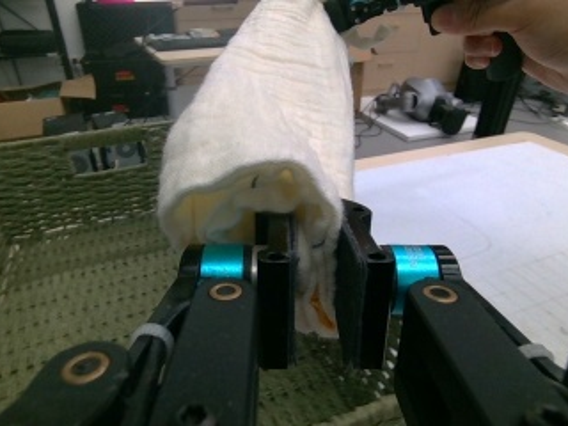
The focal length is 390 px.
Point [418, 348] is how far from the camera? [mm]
Around 68 mm.

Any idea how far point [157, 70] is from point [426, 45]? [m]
Best guess: 2.079 m.

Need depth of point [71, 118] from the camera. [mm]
It's about 1672 mm away.

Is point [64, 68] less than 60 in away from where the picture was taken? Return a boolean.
False

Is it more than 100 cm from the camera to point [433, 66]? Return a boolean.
True

